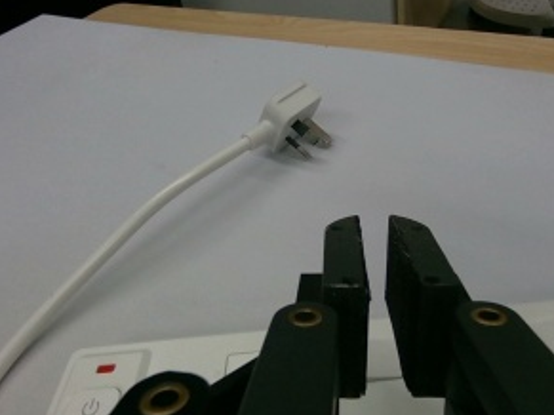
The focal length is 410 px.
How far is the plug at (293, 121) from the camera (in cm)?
23.3
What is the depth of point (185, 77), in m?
0.34
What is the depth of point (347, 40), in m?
0.38
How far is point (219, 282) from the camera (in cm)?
19.4
